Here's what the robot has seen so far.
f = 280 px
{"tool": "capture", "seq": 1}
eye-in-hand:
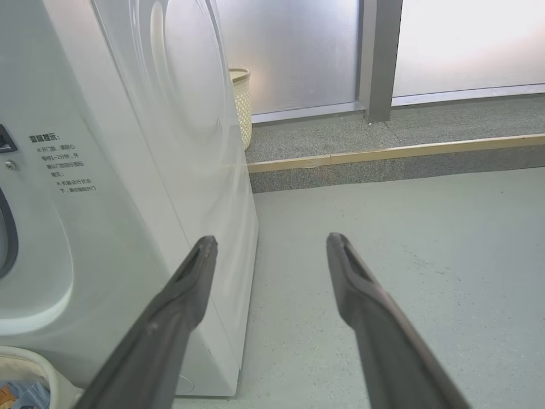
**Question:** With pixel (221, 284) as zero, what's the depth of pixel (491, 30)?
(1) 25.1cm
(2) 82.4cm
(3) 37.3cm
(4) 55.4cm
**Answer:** (4) 55.4cm

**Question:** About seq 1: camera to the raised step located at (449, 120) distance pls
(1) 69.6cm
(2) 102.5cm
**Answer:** (2) 102.5cm

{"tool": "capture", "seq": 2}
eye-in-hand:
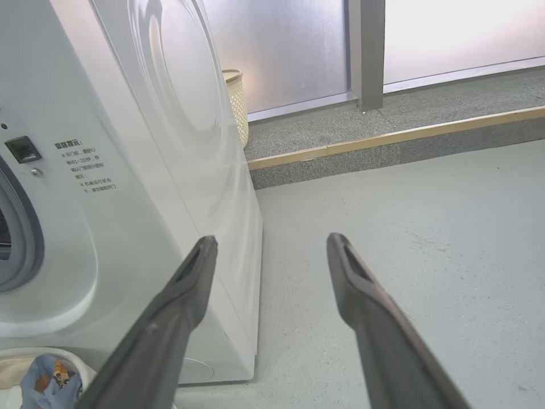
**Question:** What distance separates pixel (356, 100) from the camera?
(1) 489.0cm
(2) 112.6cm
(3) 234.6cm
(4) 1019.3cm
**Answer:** (2) 112.6cm

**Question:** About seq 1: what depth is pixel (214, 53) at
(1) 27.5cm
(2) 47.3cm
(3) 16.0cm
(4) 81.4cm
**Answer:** (2) 47.3cm

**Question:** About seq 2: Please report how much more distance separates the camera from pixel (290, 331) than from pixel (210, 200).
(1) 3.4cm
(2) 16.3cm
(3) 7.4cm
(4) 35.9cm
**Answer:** (2) 16.3cm

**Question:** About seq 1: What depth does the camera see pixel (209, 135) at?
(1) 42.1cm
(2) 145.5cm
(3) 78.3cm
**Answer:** (1) 42.1cm

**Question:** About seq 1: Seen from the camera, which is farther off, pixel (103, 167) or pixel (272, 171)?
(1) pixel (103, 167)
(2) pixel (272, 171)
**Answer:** (2) pixel (272, 171)

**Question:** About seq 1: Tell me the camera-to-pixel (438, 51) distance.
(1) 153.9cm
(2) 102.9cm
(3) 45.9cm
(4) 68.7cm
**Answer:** (2) 102.9cm

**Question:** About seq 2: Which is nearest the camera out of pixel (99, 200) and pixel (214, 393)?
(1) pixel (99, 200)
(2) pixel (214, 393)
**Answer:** (1) pixel (99, 200)

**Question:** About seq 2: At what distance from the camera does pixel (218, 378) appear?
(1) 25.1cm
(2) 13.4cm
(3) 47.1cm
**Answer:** (3) 47.1cm

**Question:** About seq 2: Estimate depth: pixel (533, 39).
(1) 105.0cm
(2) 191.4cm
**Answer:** (1) 105.0cm

